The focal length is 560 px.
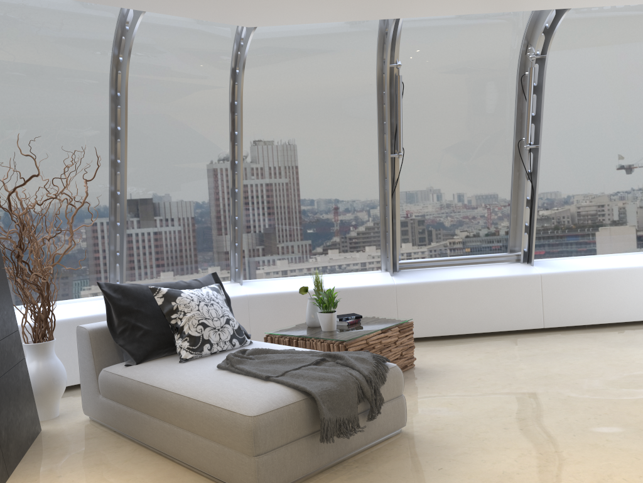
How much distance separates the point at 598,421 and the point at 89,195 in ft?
14.7

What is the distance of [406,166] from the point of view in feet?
19.6

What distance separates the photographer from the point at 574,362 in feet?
15.3

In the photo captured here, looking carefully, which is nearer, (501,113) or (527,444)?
(527,444)

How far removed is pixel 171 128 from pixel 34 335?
2.29 meters

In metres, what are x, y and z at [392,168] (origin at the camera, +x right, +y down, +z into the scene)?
(0.75, -0.78, 5.93)

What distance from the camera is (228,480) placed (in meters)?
2.74

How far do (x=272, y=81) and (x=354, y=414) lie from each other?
376 centimetres

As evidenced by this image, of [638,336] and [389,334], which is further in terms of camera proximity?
[638,336]

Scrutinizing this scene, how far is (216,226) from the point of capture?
5964mm

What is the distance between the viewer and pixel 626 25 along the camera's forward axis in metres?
5.51

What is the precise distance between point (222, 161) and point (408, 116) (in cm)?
200

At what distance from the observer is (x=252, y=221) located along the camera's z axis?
6.08 m

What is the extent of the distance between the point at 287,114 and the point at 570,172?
3144 mm

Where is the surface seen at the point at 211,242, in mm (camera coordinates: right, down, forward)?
(-1184, 10, 5982)

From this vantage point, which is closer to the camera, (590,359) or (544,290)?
(590,359)

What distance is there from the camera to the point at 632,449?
9.57 feet

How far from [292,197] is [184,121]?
1.36m

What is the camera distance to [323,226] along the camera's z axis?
20.1ft

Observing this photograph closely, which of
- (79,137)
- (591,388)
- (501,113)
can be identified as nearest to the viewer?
(591,388)

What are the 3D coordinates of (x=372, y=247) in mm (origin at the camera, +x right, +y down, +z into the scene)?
(573, 67, 6239)

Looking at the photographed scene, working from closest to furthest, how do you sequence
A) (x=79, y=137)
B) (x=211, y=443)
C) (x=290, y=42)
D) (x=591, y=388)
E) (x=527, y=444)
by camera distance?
(x=211, y=443) → (x=527, y=444) → (x=591, y=388) → (x=79, y=137) → (x=290, y=42)

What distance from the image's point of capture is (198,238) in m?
5.88
